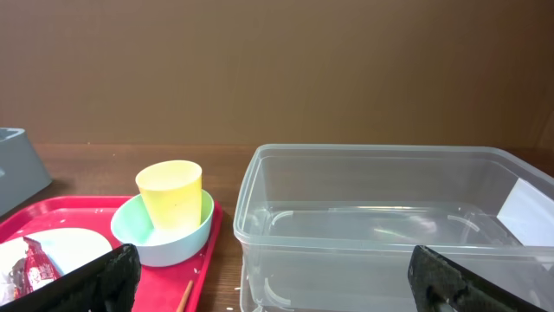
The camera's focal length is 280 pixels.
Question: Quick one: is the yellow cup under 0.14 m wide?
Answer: yes

